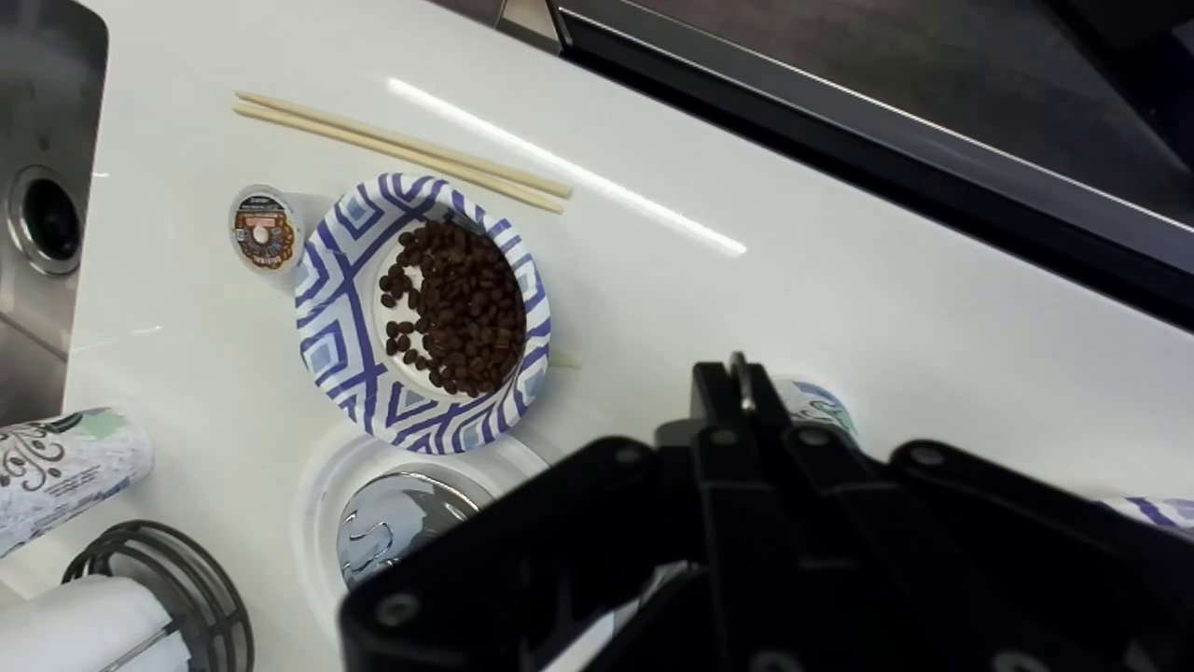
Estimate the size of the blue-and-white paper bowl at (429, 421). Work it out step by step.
True size ~ 14.9 cm
Edge pixels: (306, 243), (538, 390)
Size in pixels = sqrt((538 - 306)**2 + (390 - 243)**2) = 275 px
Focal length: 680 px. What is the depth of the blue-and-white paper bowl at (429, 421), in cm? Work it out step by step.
Depth = focal length * true size / size in pixels = 680 * 14.9 / 275 = 36.8 cm
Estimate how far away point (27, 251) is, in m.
0.54
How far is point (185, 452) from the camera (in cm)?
50.6
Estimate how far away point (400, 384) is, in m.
0.40
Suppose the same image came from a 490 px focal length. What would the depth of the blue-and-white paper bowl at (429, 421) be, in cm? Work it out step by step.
Depth = focal length * true size / size in pixels = 490 * 14.9 / 275 = 26.5 cm
